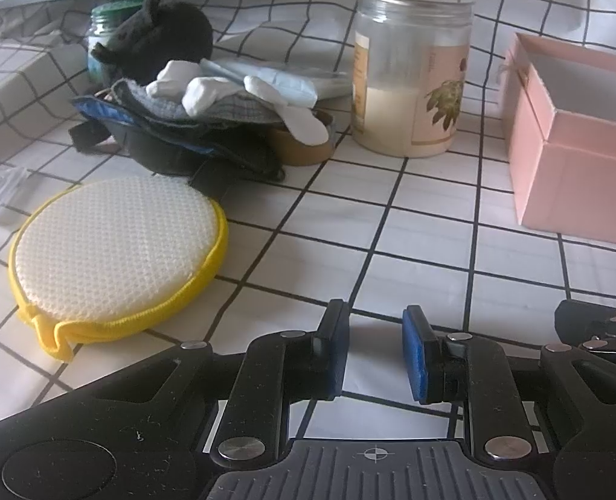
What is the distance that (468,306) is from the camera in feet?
0.59

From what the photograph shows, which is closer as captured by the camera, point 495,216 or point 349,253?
point 349,253

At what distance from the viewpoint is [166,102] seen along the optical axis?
0.23 m

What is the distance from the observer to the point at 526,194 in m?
0.21

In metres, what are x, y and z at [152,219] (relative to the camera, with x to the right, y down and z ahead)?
(-0.072, -0.013, 0.200)

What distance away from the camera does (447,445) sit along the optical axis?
0.06 m

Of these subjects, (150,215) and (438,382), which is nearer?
(438,382)

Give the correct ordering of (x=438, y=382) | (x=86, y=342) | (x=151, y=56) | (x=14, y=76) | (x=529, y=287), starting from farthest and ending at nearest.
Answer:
(x=14, y=76), (x=151, y=56), (x=529, y=287), (x=86, y=342), (x=438, y=382)

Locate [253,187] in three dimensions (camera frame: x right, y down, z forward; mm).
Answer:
(-31, -35, 254)

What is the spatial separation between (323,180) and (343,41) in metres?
0.20

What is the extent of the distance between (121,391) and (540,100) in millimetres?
230

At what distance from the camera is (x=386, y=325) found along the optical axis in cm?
17.6

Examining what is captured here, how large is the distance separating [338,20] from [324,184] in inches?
8.74

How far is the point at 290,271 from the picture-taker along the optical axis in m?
0.20

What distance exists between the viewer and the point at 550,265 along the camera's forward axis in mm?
198

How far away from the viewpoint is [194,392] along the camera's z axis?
0.08 metres

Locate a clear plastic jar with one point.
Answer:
(412, 76)

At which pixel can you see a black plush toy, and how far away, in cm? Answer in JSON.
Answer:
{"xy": [162, 43], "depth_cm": 27.5}

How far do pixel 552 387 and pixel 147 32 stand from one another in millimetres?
308
